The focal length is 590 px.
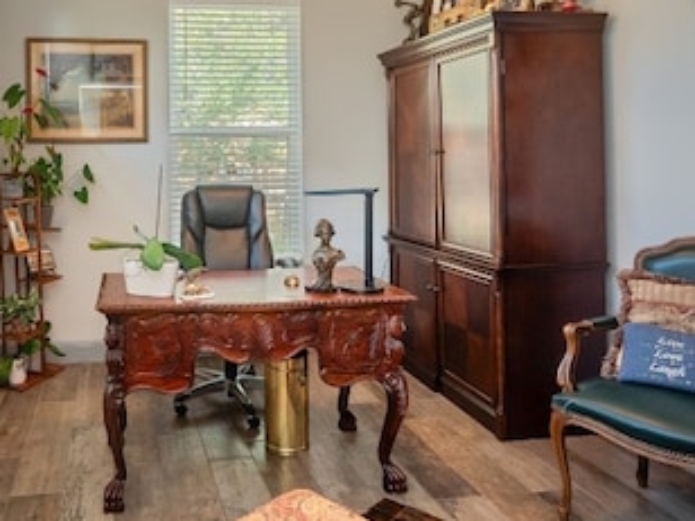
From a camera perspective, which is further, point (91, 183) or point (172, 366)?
point (91, 183)

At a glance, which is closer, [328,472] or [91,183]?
[328,472]

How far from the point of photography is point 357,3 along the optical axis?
4243 mm

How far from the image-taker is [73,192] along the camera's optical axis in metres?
3.70

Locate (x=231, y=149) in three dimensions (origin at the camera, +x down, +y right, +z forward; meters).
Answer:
(-0.79, -0.84, 4.08)

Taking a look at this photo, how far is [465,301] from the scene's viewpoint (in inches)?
138

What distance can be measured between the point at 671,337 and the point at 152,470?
2135 mm

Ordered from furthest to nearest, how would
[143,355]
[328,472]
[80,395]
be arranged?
[80,395] > [328,472] > [143,355]

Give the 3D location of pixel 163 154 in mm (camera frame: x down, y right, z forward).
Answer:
(-735, -1288, 3904)

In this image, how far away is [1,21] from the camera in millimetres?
3345

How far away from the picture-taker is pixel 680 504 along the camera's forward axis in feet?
9.44

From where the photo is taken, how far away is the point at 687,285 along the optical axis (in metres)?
2.74

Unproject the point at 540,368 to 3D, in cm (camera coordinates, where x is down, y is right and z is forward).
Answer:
(49, 87, 334)

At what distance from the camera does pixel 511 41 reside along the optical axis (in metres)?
3.08

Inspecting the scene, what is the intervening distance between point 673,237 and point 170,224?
2.78 m

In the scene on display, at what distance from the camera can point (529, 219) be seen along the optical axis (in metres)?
3.25

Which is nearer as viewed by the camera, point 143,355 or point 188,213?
point 143,355

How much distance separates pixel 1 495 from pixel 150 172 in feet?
7.31

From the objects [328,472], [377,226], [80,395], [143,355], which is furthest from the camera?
[377,226]

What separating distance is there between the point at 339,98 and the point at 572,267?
189 cm

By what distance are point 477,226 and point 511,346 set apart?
61cm

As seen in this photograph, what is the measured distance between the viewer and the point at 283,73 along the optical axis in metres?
4.12

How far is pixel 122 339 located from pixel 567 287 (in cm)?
224
